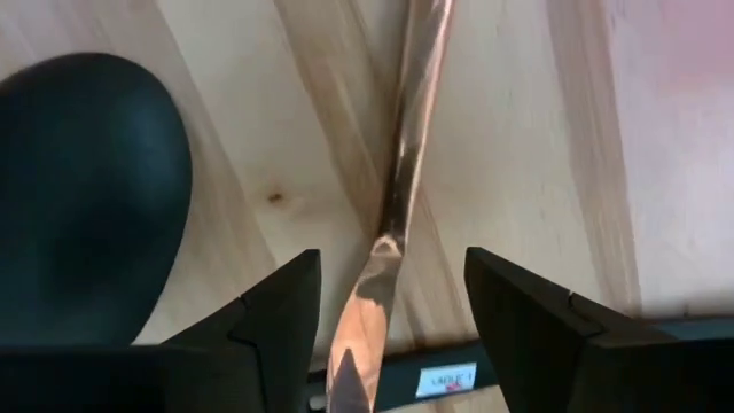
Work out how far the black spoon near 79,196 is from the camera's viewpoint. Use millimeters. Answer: around 97 mm
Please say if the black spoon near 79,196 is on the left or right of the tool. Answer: left
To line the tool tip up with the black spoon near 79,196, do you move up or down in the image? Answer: up
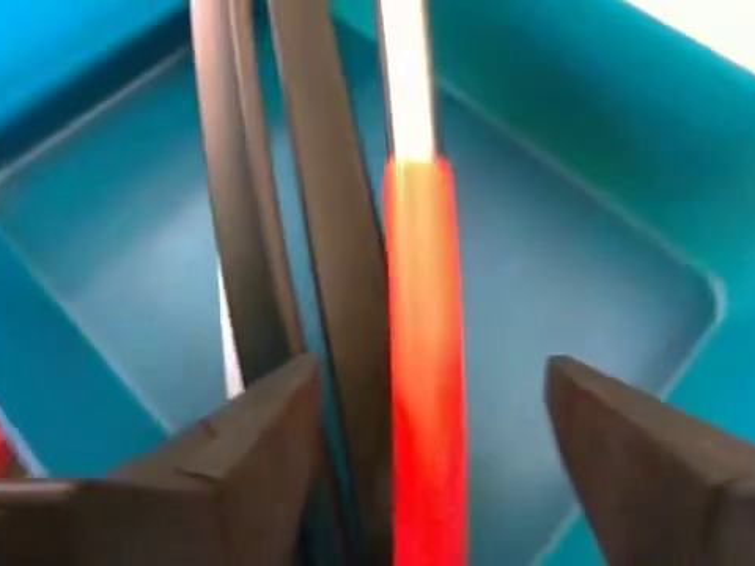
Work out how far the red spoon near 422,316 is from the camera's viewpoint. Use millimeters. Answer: around 116 mm
